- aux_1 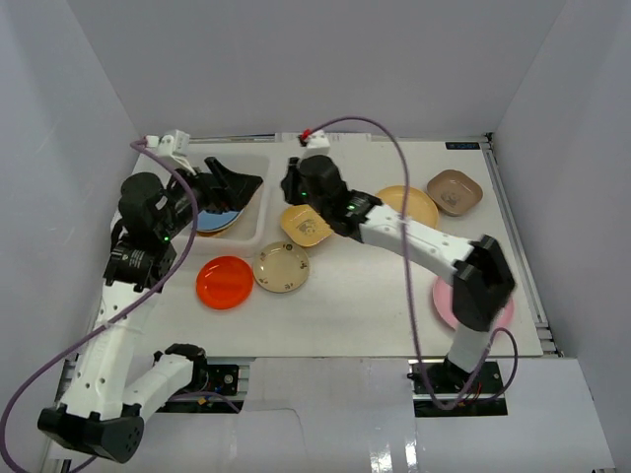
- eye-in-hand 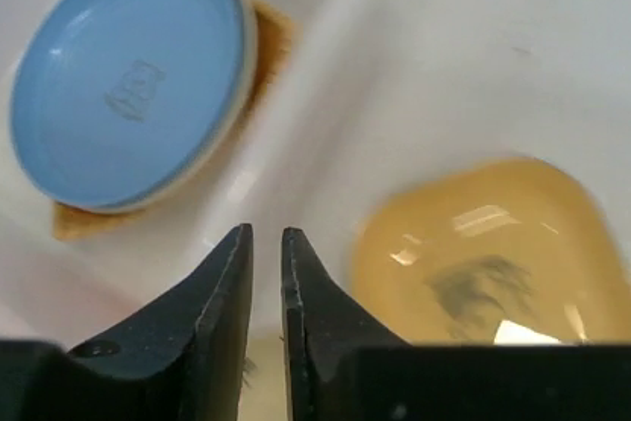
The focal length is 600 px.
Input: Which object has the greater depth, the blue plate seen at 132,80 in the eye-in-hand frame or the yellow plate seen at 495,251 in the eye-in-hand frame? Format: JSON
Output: {"answer": "blue plate"}
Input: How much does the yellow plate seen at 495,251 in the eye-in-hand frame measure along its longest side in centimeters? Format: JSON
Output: {"answer_cm": 14.1}
